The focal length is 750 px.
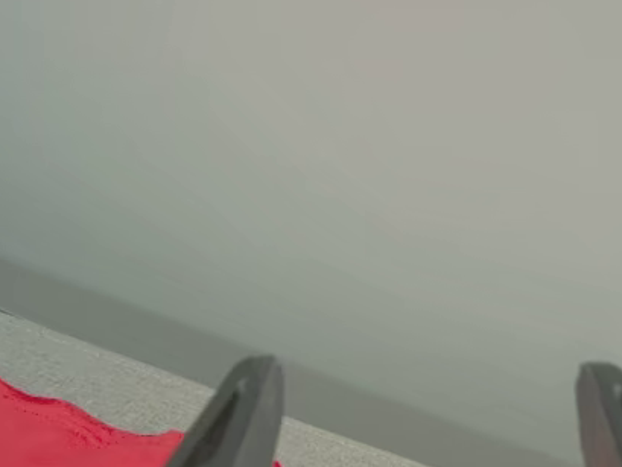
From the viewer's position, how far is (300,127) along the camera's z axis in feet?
1.623

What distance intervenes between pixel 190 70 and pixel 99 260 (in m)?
0.246

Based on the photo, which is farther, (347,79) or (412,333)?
(412,333)

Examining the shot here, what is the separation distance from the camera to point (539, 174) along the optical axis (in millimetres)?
430

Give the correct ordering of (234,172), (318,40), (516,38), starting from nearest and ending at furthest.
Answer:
(516,38) → (318,40) → (234,172)

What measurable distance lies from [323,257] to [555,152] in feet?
0.646

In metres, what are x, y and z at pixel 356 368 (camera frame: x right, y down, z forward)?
(0.037, 0.112, 0.607)

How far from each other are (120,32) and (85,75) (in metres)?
0.056

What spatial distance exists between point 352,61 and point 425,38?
1.93 inches

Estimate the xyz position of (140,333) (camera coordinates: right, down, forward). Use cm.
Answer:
(-16.0, 9.7, 72.8)

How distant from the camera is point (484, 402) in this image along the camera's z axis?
56.1cm

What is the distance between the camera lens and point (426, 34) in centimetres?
41.7

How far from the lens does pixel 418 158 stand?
0.464 meters

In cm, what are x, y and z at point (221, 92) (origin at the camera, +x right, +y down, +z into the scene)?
(-5.7, -9.1, 51.0)

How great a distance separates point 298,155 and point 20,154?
27.0 cm

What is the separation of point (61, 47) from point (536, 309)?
374 millimetres

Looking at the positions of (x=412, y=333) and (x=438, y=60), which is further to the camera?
(x=412, y=333)

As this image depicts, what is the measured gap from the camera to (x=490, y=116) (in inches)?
16.76

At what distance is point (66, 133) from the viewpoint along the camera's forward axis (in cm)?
61.0

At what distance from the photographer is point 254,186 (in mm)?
545

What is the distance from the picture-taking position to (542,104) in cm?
40.6

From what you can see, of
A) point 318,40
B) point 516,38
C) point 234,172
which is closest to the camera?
point 516,38

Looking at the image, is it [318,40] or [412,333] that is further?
[412,333]
